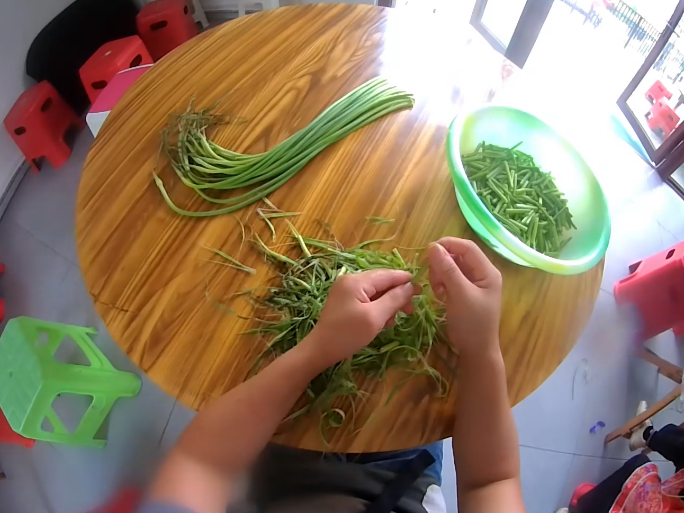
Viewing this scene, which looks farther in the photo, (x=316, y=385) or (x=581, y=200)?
(x=581, y=200)

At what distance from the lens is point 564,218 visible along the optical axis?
45.3 centimetres

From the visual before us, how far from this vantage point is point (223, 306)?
382 mm

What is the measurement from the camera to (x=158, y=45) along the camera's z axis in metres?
1.292

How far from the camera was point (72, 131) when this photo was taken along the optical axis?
1.263 metres

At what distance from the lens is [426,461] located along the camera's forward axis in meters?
0.469

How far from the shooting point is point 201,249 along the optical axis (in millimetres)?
412

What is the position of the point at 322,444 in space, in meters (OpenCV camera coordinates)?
(-0.021, 0.215, 0.328)

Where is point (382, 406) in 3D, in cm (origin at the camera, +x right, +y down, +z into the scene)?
(4.9, 17.5, 35.1)

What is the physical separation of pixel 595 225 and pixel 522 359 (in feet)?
0.844

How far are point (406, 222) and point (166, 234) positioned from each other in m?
0.343

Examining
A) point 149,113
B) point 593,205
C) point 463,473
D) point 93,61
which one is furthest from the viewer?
point 93,61

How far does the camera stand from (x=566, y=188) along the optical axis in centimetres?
47.3

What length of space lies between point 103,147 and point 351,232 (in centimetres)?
50.5

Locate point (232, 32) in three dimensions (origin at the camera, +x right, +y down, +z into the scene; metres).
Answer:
(-0.267, -0.571, 0.646)

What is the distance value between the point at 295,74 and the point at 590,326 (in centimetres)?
159.5

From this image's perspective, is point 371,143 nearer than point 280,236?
No

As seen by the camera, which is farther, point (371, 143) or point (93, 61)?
point (93, 61)

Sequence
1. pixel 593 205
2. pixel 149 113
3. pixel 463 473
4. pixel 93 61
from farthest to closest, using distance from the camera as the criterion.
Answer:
1. pixel 93 61
2. pixel 149 113
3. pixel 593 205
4. pixel 463 473

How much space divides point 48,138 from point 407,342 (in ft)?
5.968

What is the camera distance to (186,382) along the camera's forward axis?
342 mm

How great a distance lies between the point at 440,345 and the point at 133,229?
462mm

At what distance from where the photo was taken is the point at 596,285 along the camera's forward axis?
0.440m
